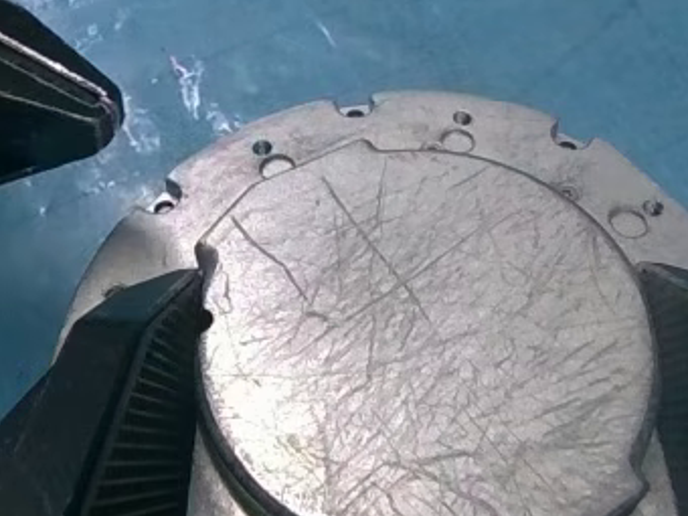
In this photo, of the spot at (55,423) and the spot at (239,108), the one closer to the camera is the spot at (55,423).
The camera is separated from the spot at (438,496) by 8 centimeters.
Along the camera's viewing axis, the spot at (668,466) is 9 centimeters out.
